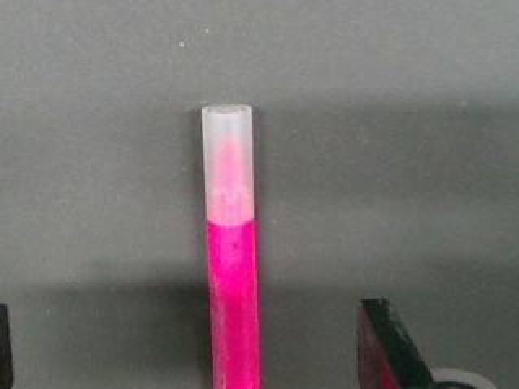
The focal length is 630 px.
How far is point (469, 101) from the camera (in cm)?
20.2
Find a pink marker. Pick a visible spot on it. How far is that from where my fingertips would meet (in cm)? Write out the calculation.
Where the fingertips would meet: pixel (186, 346), depth ≈ 16.4 cm
Pink marker: pixel (226, 124), depth ≈ 19.4 cm
Ahead = object depth − fingertip depth = 19.4 − 16.4 = 3.0 cm
Right of the fingertips ≈ 1.1 cm
Down from the fingertips ≈ -5.7 cm
Total distance = √(ahead² + right² + down²) = √(3.0² + 1.1² + (-5.7)²) = 6.5 cm
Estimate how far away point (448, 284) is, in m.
0.21
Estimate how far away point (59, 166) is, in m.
0.20
